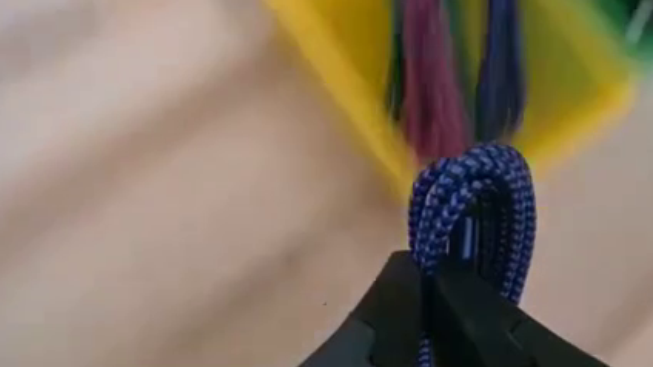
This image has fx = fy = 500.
Estimate depth: pixel 216,113. Report lengths in meters. Answer: 0.240
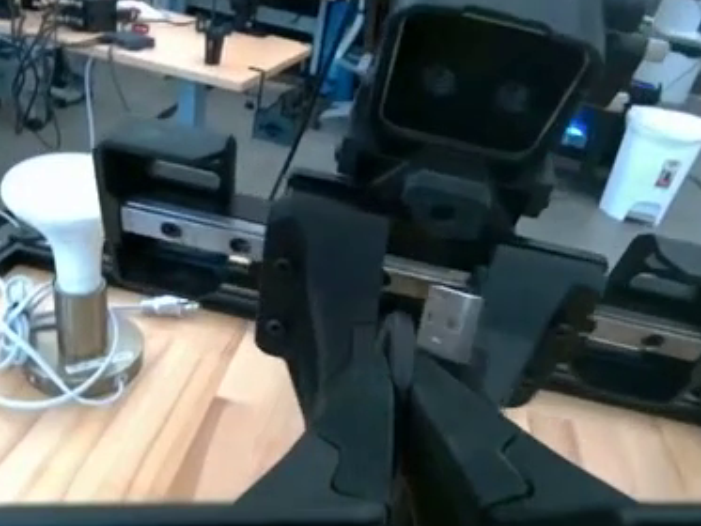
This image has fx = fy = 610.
Estimate depth: pixel 617,181. Report lengths in meters. Answer: 3.449
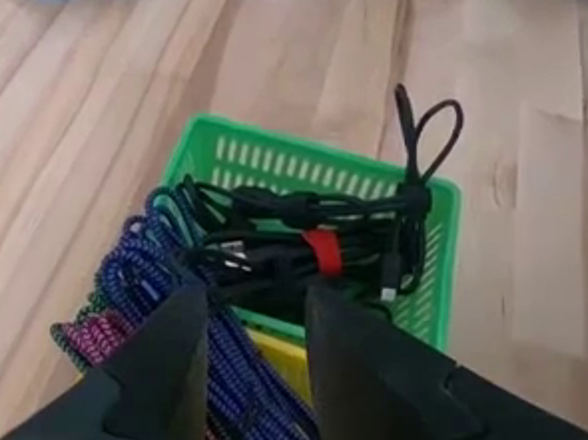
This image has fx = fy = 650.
Estimate depth: pixel 521,349. Report lengths in meters. Answer: 0.377
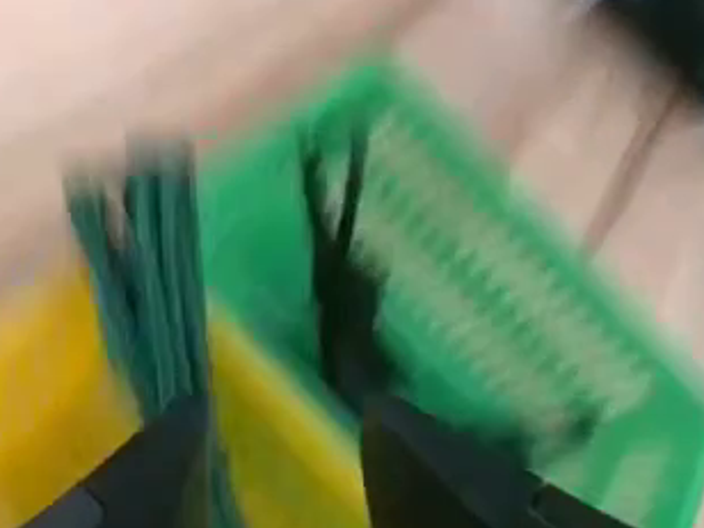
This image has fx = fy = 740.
Estimate depth: pixel 396,129. Report lengths in meters. Answer: 0.239
